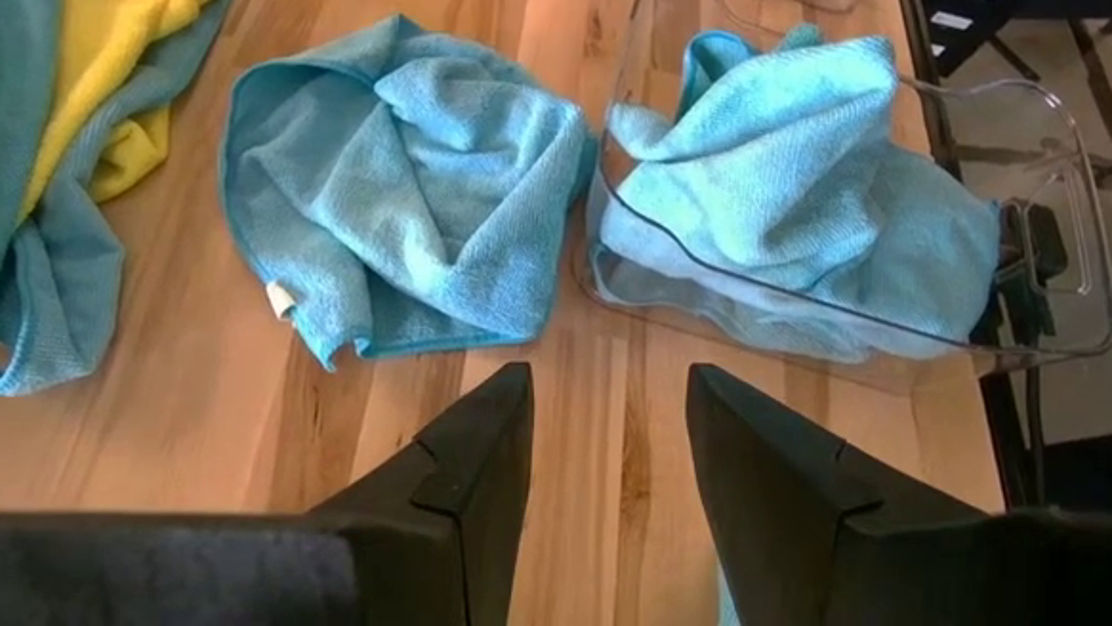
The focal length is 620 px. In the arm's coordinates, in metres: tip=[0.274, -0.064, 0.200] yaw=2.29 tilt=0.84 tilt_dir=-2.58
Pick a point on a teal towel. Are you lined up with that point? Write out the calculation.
Teal towel: pixel (803, 166)
Where the gripper would land if lowered straight down: (506, 526)
Gap right in the image ≈ 0.107 m
Gap up in the image ≈ 0.132 m
Image right, in the arm's axes = (cos(yaw), sin(yaw)) = (cos(2.29), sin(2.29)) = (-0.659, 0.752)
Image up, in the arm's axes = (-sin(yaw), cos(yaw)) = (-0.752, -0.659)
Move = gap right × image right + gap up × image up = 0.107 × (-0.659, 0.752) + 0.132 × (-0.752, -0.659) = (-0.170, -0.007) m
Target = tip + move = (0.274, -0.064) + (-0.170, -0.007) = (0.104, -0.071) m
Distance to move = √((-0.170)² + (-0.007)²) = 0.170 m
Lined up (within 0.02 m)? 0.170 ≥ 0.02, so no
